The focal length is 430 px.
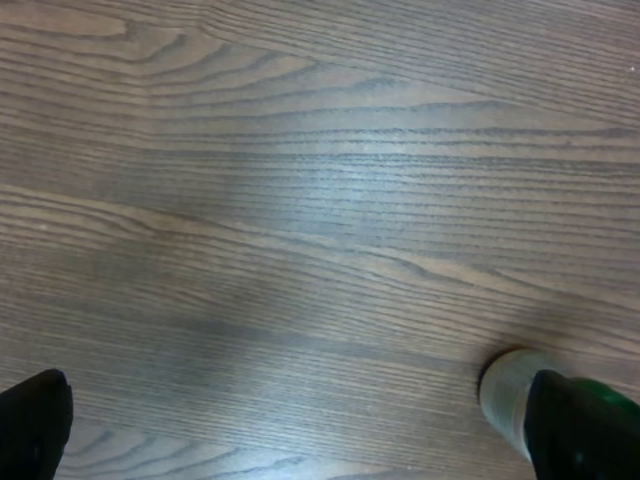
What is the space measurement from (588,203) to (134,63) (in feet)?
1.123

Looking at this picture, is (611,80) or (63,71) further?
(611,80)

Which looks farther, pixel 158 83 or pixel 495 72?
pixel 495 72

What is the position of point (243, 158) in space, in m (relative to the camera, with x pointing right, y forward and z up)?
(-0.054, 0.299, 0.057)

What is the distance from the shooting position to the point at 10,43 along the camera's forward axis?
0.894 feet

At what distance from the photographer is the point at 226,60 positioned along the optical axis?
0.292 metres

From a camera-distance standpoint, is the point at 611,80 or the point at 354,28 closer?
the point at 354,28

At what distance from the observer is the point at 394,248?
31.8 cm

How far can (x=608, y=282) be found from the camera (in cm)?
34.2

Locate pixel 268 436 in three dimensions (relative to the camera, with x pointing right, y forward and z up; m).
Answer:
(-0.038, 0.318, -0.146)

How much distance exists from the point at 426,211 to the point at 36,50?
0.289m

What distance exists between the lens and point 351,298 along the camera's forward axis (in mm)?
317

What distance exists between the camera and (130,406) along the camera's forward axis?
0.303 m

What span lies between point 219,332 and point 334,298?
0.283ft

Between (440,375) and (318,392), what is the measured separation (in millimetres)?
93

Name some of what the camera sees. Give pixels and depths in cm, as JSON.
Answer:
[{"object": "jar", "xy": [515, 392], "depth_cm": 9.1}]

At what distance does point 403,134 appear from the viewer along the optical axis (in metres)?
0.312

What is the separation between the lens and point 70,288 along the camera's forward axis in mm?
291
